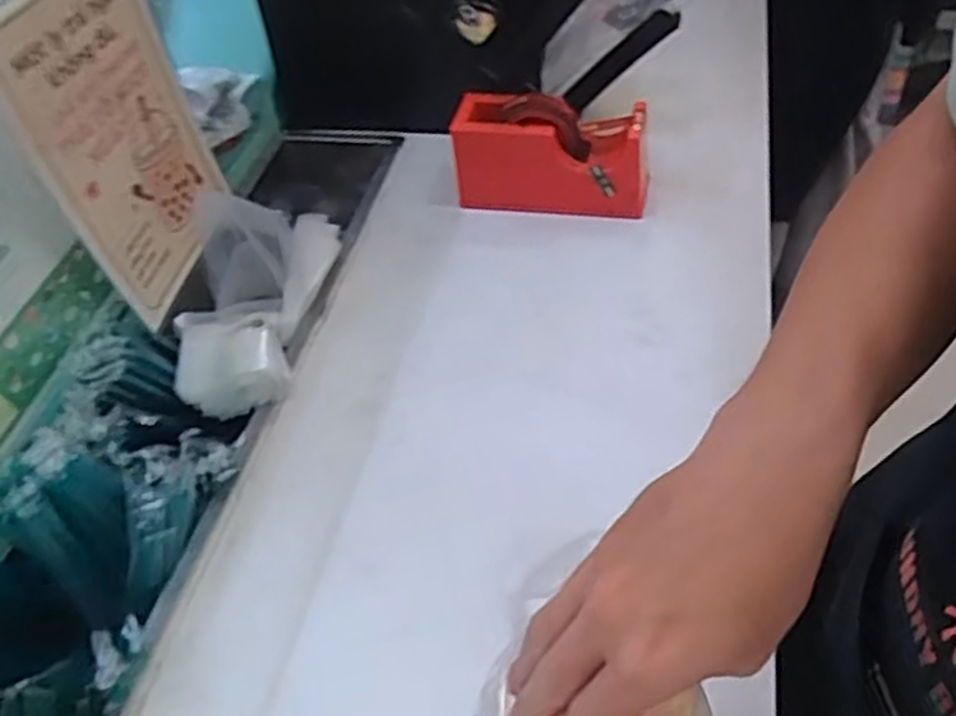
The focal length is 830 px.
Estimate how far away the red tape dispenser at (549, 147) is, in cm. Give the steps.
Endpoints: (452, 147), (646, 160)
True span ≈ 21.0 cm
Apparent span = √((646 − 452)² + (160 − 147)²) = 194 px
Distance from the camera = focal length × true span / apparent span = 830 × 21.0 / 194 = 89.8 cm
